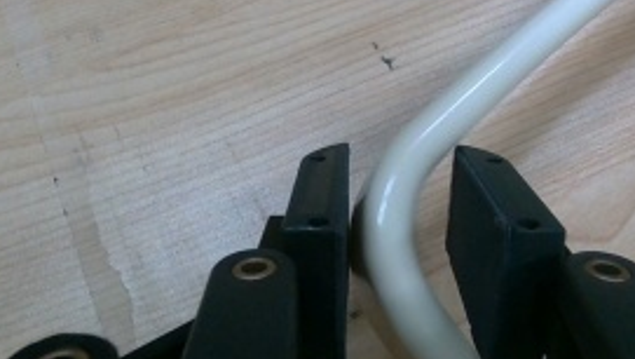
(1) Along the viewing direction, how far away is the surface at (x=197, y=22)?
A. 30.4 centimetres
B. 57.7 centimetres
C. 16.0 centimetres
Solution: C
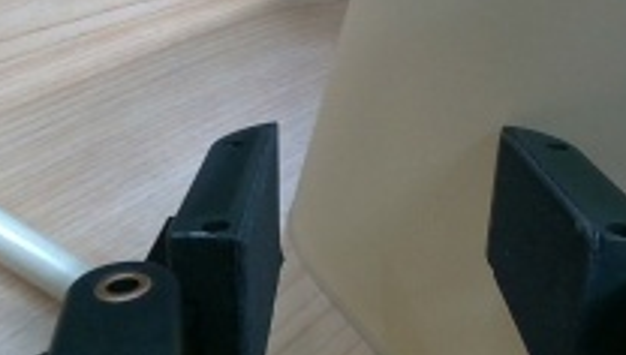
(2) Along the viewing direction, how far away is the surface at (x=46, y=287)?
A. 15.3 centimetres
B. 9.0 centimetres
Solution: A
